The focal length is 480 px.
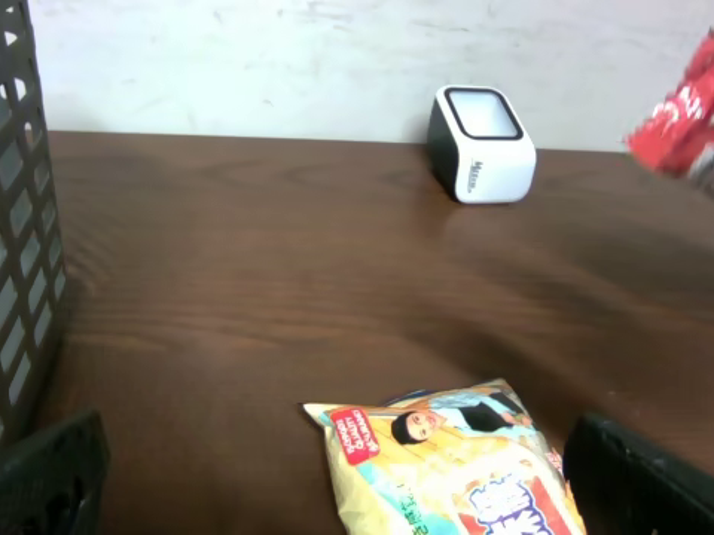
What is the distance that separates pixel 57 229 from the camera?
287 mm

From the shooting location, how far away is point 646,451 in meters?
0.08

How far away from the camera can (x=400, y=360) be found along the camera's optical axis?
329 mm

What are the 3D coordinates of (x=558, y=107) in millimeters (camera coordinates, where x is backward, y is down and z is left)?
(-629, -205, -257)

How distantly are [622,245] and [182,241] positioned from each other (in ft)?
1.37

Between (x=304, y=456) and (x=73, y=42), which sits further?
(x=73, y=42)

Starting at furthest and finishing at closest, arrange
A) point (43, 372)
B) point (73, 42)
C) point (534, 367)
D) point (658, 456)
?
point (73, 42)
point (534, 367)
point (43, 372)
point (658, 456)

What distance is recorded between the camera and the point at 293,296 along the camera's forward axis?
0.37 m

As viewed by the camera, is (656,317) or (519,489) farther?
(656,317)

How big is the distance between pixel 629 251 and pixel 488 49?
0.28 meters

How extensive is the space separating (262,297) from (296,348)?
0.183 ft

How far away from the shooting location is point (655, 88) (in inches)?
24.96

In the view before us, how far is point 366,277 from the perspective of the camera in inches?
15.58

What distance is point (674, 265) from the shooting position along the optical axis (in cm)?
46.9

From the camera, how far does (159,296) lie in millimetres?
347

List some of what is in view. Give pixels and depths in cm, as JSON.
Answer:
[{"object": "pale wall", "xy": [301, 60], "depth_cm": 54.1}]

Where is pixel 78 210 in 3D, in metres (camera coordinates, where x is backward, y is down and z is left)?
(-0.419, -0.051, 0.250)

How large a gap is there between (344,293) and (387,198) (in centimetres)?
16.3
